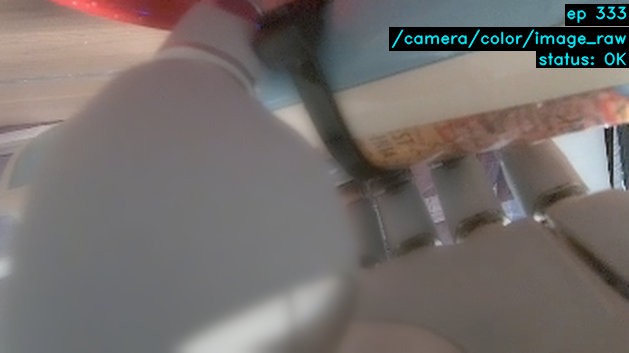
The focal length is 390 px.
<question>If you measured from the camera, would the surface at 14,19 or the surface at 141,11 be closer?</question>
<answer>surface at 141,11</answer>
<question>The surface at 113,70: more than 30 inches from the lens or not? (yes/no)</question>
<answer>No</answer>
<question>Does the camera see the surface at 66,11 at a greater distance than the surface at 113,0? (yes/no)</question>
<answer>Yes</answer>
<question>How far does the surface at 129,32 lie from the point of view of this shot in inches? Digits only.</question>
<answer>13.0</answer>
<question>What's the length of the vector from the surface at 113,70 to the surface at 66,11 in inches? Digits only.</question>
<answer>6.3</answer>
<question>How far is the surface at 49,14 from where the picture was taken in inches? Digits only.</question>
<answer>11.1</answer>
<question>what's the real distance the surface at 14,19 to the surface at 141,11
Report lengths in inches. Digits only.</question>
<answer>7.4</answer>
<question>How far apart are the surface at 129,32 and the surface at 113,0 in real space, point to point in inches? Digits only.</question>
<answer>7.9</answer>
